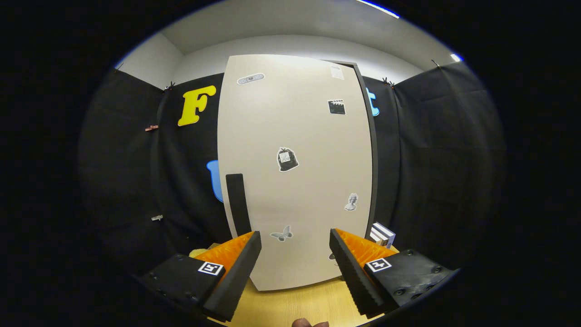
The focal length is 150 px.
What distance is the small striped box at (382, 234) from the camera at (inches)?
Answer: 18.8in
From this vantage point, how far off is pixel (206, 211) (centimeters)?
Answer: 72.3cm
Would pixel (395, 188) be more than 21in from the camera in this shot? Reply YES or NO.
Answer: YES
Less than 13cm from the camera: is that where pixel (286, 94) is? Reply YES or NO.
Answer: NO
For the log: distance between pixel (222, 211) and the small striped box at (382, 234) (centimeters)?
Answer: 80.6cm
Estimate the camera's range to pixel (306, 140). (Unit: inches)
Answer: 11.4in
